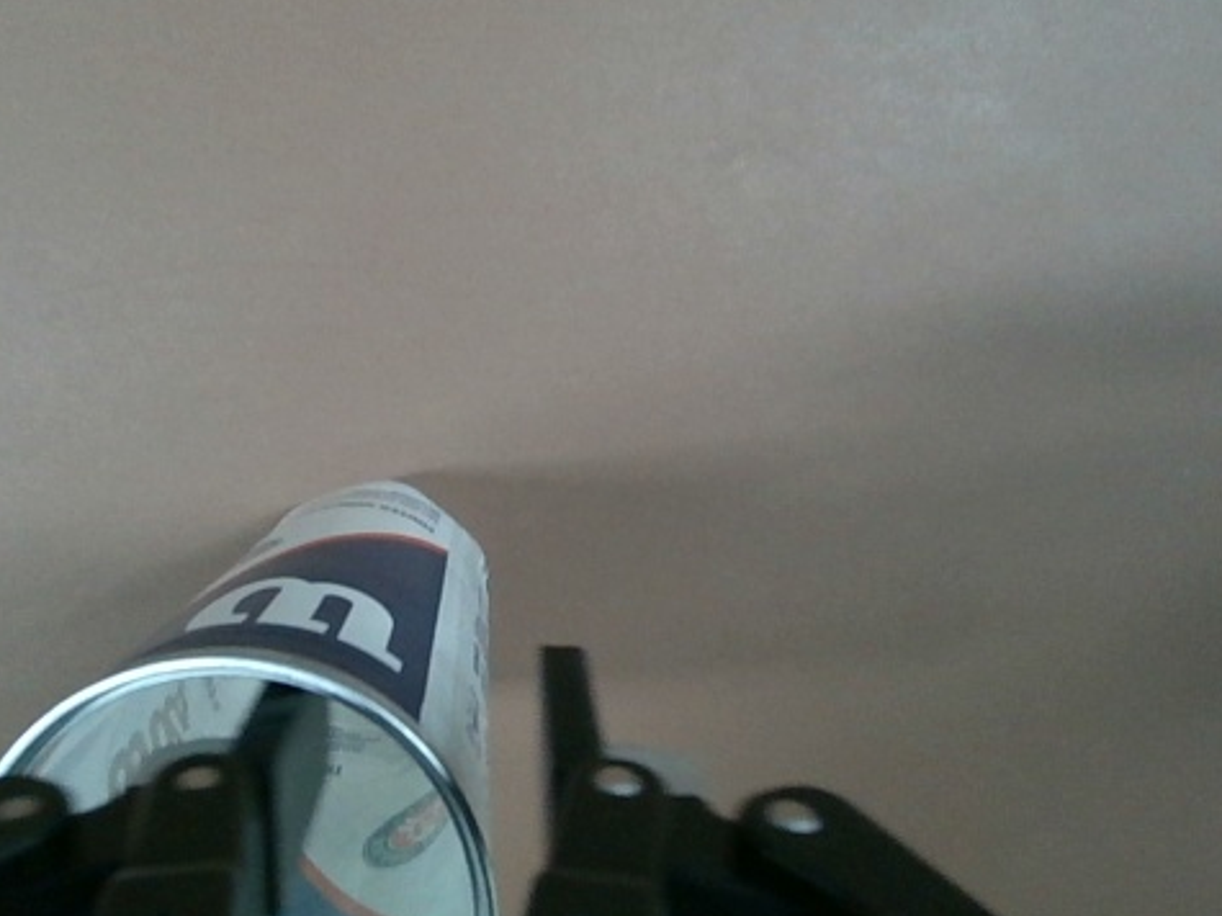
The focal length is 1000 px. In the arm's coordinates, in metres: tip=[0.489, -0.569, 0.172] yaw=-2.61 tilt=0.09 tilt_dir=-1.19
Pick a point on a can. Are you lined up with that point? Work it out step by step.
Can: pixel (358, 608)
Where the gripper would land: (431, 740)
Offset right in the image ≈ -0.013 m
Offset up in the image ≈ 0.020 m
Image right, in the arm's axes = (cos(yaw), sin(yaw)) = (cos(-2.61), sin(-2.61)) = (-0.862, -0.507)
Image up, in the arm's axes = (-sin(yaw), cos(yaw)) = (0.507, -0.862)
Move = offset right * image right + offset up * image up = -0.013 * (-0.862, -0.507) + 0.020 * (0.507, -0.862) = (0.021, -0.011) m
New position = tip + move = (0.489, -0.569) + (0.021, -0.011) = (0.510, -0.580) m
Distance to move = sqrt(0.021^2 + (-0.011)^2) = 0.024 m
Lined up (within 0.02 m)? 0.024 >= 0.02, so no
